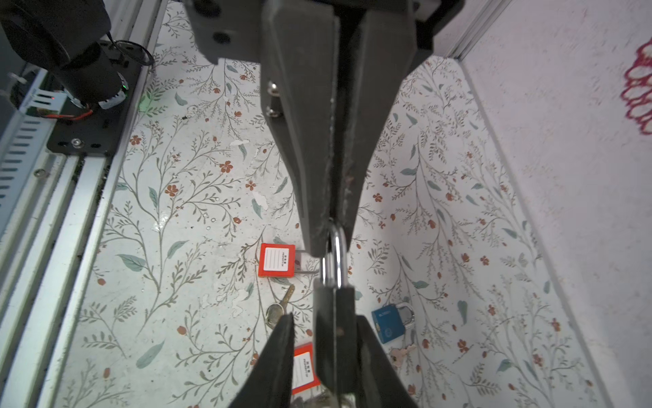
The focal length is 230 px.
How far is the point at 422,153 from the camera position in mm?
460

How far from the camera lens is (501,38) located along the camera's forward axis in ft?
1.855

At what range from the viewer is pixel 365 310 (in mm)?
317

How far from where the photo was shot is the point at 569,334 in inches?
15.02

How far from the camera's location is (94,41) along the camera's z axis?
0.260 m

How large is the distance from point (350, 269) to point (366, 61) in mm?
297

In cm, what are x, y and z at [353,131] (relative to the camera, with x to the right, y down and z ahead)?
(1.0, -2.1, 8.0)

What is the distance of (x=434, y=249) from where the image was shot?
15.04 inches

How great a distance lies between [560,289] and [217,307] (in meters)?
0.575

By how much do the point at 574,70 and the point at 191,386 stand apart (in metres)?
0.764

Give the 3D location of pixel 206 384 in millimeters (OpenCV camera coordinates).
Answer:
(-127, 190, 247)

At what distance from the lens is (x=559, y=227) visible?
45.3 centimetres

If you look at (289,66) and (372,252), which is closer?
(289,66)

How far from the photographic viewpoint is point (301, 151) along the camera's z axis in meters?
0.077

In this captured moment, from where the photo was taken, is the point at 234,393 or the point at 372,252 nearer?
the point at 234,393

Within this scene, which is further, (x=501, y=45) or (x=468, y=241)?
(x=501, y=45)

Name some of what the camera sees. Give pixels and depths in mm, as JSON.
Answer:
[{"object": "black padlock", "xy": [333, 336], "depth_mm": 72}]

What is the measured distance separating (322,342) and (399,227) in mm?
330
